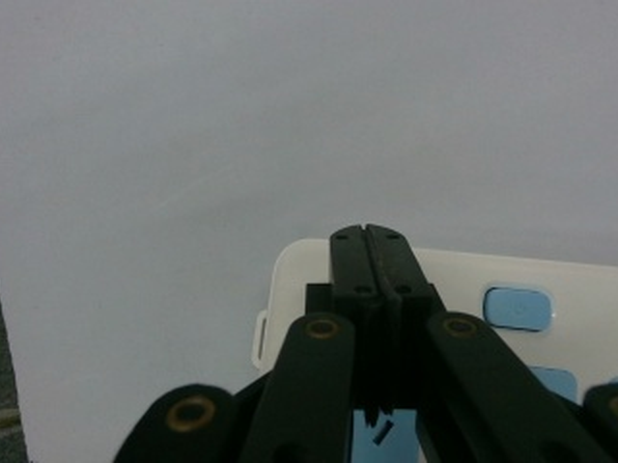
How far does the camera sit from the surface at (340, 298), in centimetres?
8.0 cm
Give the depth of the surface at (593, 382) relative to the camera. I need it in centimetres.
11.2 cm
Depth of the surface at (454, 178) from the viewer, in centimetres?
16.0 cm
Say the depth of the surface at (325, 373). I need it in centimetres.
6.1 cm
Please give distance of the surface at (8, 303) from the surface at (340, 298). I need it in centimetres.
16.5 cm
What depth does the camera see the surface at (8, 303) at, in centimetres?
17.9 cm
